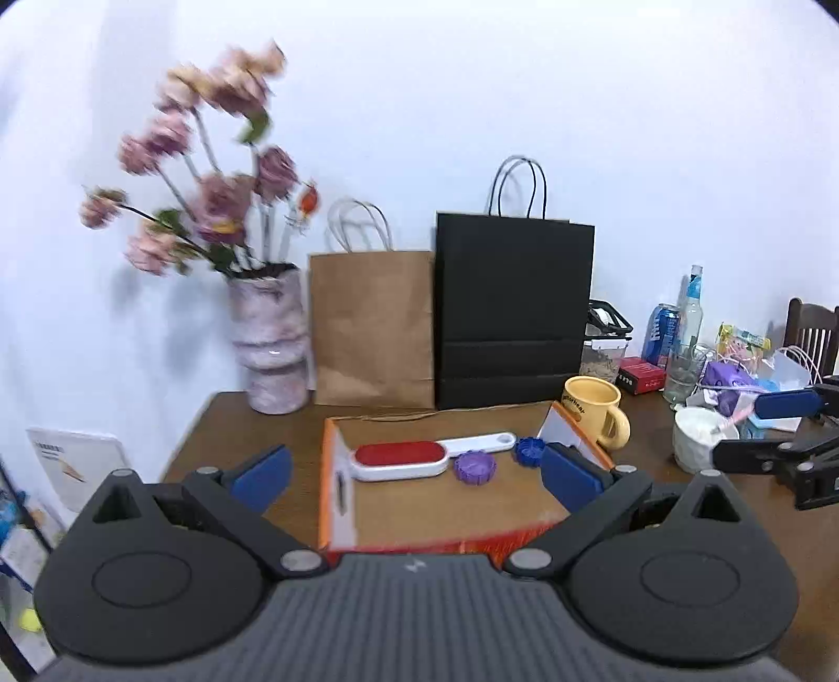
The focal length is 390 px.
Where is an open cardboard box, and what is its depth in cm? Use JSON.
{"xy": [336, 493], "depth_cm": 40.4}
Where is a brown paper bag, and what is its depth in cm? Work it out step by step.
Position in the image: (371, 325)
Endpoints: (311, 304), (431, 303)
Span in pixels = √((431 − 311)² + (304 − 303)²) = 120 px
Physical span ≈ 20.3 cm
Distance = focal length × physical span / span in pixels = 390 × 20.3 / 120 = 66.0 cm
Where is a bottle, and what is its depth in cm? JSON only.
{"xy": [689, 315], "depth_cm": 71.3}
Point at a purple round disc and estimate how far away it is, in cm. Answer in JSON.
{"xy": [474, 466], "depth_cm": 49.5}
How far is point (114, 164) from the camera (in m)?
0.523
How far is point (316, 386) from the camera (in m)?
0.675
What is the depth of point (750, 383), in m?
0.547
